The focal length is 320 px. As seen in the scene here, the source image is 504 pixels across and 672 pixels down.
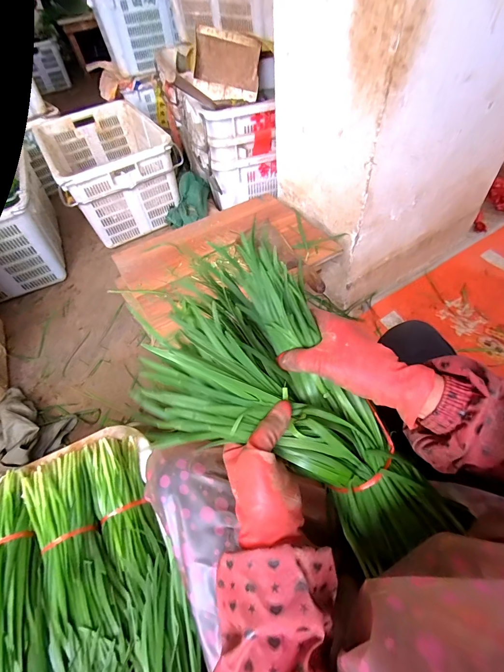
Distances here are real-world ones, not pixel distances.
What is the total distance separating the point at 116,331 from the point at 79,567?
2.866 feet

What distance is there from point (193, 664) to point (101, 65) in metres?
2.41

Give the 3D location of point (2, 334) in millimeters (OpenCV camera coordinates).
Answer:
(-858, -4, 1106)

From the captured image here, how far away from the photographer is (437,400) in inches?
11.46

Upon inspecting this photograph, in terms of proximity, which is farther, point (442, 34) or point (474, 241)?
point (474, 241)

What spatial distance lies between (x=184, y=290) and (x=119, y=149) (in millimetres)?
1273

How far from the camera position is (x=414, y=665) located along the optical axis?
177 mm

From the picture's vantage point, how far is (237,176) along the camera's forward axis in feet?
3.73

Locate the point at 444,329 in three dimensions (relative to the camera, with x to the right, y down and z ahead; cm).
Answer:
(61.4, -2.2, 102.7)

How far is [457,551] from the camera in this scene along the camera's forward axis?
25.4 cm

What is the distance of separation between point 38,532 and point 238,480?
0.33 metres

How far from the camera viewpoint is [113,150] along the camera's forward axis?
1628mm

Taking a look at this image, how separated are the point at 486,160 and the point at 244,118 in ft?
2.49

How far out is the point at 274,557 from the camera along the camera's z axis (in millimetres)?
252

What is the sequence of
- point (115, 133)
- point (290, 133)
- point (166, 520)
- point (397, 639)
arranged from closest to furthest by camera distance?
point (397, 639)
point (166, 520)
point (290, 133)
point (115, 133)

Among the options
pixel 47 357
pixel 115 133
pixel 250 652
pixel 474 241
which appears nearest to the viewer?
pixel 250 652

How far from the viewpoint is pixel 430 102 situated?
27.49 inches

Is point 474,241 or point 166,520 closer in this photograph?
point 166,520

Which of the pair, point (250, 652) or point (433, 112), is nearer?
point (250, 652)

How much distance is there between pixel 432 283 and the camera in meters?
1.13

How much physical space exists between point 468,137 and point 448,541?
3.368ft

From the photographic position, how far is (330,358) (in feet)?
1.04

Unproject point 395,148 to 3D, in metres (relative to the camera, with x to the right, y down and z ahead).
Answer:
(0.331, -0.432, 0.741)
